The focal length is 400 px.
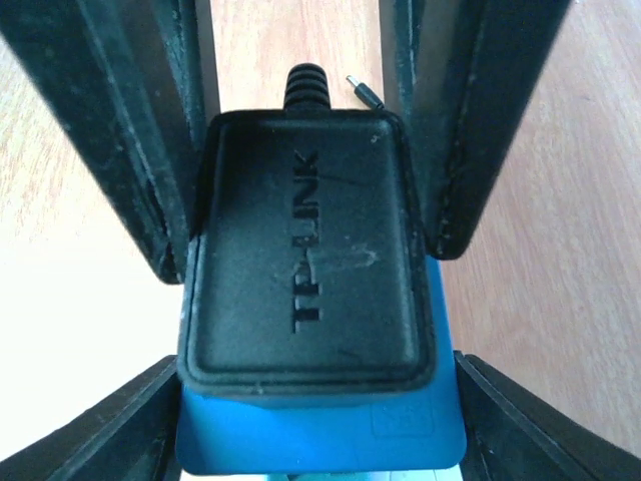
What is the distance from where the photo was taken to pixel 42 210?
7.49 inches

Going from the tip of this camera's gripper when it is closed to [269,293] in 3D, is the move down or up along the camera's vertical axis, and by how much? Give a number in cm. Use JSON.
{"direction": "up", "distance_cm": 2.8}

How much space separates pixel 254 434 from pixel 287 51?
9.12 inches

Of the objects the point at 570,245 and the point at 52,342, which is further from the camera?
the point at 570,245

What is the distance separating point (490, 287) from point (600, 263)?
0.06 m

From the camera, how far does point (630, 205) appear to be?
21.8 cm

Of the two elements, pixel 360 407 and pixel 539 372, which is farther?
pixel 539 372

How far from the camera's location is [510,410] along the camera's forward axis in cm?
6.5

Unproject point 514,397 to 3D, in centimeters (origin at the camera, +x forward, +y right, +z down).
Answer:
(6.8, 3.5, 2.8)

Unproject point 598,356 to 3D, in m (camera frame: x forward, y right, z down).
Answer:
(0.181, 0.131, 0.055)

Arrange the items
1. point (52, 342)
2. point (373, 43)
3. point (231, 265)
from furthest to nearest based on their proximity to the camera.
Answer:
1. point (373, 43)
2. point (52, 342)
3. point (231, 265)

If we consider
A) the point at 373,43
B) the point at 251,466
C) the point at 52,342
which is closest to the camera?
the point at 251,466

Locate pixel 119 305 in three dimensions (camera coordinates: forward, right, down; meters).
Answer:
(0.174, -0.088, 0.030)

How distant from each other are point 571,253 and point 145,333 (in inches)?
8.33

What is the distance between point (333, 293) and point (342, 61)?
9.38 inches

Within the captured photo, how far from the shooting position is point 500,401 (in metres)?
0.07

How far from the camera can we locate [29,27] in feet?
0.10

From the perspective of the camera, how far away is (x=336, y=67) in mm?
245

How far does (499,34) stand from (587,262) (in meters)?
0.21

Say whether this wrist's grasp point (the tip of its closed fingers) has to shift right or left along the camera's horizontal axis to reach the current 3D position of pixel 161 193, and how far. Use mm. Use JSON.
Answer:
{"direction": "left", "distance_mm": 16}

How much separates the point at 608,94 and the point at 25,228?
13.67 inches

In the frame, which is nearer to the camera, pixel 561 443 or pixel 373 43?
pixel 561 443

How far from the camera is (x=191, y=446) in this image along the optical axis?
0.08m

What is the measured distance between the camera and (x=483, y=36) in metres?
0.03

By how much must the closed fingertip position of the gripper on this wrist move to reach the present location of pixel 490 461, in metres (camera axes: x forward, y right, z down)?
(-0.020, 0.033, 0.010)

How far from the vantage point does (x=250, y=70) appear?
238 mm

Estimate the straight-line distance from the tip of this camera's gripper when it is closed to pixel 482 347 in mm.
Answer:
113
